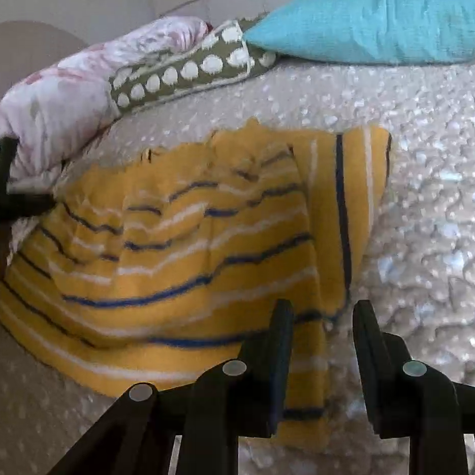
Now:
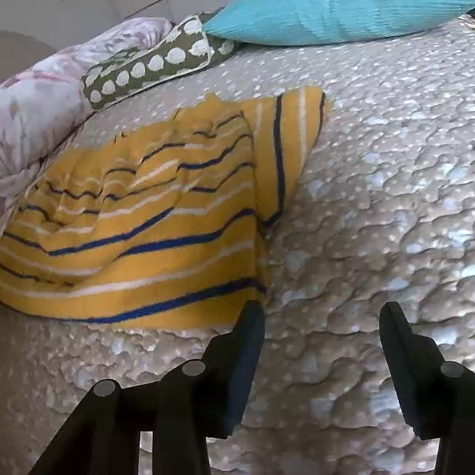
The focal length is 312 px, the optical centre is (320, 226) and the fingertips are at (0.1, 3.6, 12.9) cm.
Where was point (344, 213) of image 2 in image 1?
[419, 305]
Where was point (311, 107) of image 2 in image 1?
[378, 154]
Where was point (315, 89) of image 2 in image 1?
[378, 127]
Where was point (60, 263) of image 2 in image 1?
[74, 310]
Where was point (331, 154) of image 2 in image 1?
[402, 218]
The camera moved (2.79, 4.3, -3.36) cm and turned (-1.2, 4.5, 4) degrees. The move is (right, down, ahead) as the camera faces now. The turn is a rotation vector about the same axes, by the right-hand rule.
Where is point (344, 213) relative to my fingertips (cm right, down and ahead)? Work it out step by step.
In image 1: (419, 305)
Lens distortion: small
Corrected for the turn = (419, 305) rotated by (1.2, -4.5, -4) degrees = (397, 290)
Disparity in y = 290 - 213 = 77 px
Pixels from centre = 290 - 226 = 64 px
Depth = (focal length · move down - pixels from centre · move ahead) / disparity = (312 · 4.3 - 64 · (-3.36)) / 77 = (1341.6 - (-215.04)) / 77 = 1556.64 / 77 = 20.2 cm
Right of the camera = (x - centre x) · depth / focal length = (344 - 320) · 20.2 / 312 = 1.6 cm
Down from the camera = (y - centre y) · depth / focal length = (213 - 226) · 20.2 / 312 = -0.8 cm
From the fingertips = (right, down, depth) - fingertips = (1.6, -0.8, 20.2) - (0.1, 3.6, 12.9) = (1.5, -4.4, 7.3) cm
Would the fingertips close on that exact spot? no
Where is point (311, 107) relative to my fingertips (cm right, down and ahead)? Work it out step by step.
In image 1: (378, 154)
Lens distortion: too large to triangulate
Estimated depth ≈ 25.0 cm
Right of the camera ≈ -0.8 cm
Down from the camera ≈ -10.0 cm
From the fingertips = (right, down, depth) - fingertips = (-0.8, -10.0, 25.0) - (0.1, 3.6, 12.9) = (-0.9, -13.6, 12.1) cm
Would the fingertips close on that exact spot? no
